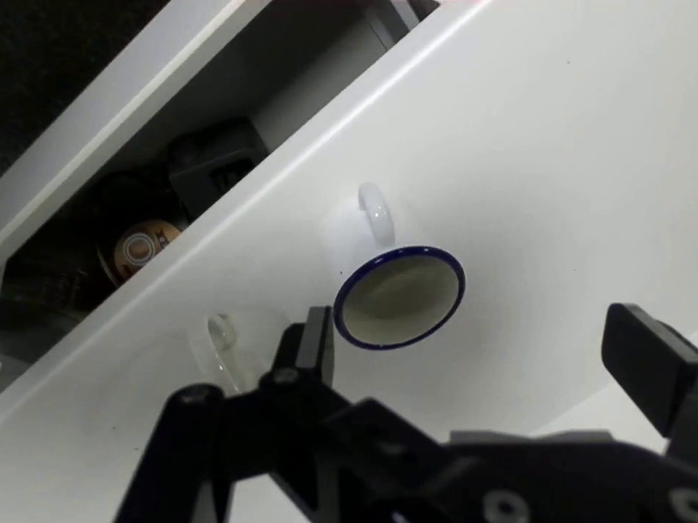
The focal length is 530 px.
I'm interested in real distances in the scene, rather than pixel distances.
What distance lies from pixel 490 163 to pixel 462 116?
4.8cm

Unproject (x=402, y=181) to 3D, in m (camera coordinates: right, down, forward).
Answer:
(0.038, -0.057, 0.377)

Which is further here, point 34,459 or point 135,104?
point 34,459

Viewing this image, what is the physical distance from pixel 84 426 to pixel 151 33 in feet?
1.099

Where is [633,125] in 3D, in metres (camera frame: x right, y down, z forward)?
(0.218, -0.105, 0.398)

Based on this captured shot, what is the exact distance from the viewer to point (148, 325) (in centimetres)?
40.9

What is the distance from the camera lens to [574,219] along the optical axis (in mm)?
449

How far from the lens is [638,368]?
14.3 centimetres

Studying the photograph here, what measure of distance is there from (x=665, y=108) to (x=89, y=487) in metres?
0.599

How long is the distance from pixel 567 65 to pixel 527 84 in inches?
1.15

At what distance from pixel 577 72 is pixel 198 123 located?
0.337 m

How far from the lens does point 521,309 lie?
20.14 inches

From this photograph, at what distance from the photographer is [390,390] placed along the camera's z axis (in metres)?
0.538

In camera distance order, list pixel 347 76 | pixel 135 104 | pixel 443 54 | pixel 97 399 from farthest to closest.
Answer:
pixel 347 76 → pixel 97 399 → pixel 135 104 → pixel 443 54

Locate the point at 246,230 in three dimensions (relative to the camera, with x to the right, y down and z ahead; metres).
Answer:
(-0.071, -0.021, 0.373)

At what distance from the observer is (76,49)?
3.656 feet

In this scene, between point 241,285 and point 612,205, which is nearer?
point 241,285

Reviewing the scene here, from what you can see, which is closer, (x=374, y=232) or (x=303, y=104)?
(x=374, y=232)

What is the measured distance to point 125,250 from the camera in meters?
0.505

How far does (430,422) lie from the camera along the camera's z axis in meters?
0.606

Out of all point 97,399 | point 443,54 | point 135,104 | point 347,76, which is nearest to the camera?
point 443,54

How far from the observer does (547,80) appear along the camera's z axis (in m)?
0.353

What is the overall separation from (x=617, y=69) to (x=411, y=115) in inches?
5.96
